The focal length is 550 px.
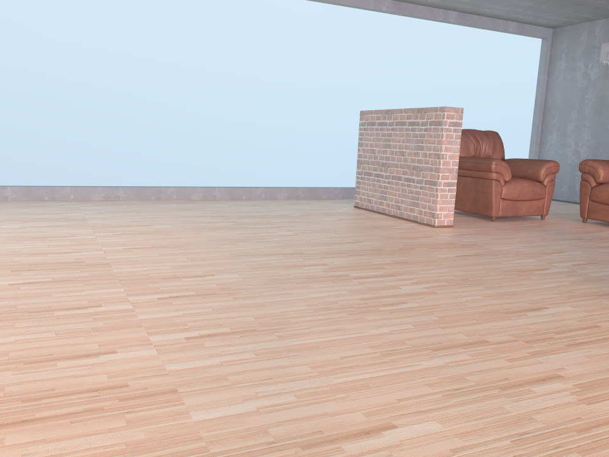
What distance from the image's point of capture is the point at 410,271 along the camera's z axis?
10.5 feet

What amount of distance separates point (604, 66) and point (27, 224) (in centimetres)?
719

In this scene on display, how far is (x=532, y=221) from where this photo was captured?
568 cm

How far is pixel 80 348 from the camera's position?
72.9 inches

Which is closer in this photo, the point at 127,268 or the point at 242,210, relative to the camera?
the point at 127,268

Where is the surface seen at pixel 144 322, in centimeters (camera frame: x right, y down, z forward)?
(-62, 36, 213)

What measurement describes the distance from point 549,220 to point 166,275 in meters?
4.42

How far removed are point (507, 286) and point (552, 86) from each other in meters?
6.22

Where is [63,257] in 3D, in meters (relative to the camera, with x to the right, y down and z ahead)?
(-1.38, 0.17, 3.14)

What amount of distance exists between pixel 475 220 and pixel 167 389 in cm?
450

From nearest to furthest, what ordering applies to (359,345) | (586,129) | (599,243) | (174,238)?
(359,345)
(174,238)
(599,243)
(586,129)

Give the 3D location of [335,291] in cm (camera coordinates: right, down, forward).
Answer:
(15, 31, 271)

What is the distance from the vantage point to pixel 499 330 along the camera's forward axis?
7.35 feet

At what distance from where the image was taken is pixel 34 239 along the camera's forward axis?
142 inches

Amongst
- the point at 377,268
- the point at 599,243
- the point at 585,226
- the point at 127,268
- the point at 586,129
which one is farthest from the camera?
the point at 586,129

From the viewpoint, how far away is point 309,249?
3683 mm

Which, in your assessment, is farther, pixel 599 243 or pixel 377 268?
pixel 599 243

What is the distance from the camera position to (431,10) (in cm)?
714

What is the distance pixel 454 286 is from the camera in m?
2.91

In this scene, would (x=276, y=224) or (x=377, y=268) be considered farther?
(x=276, y=224)

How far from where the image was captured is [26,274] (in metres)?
2.75

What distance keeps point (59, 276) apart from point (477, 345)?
78.6 inches

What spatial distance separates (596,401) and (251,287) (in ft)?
5.13
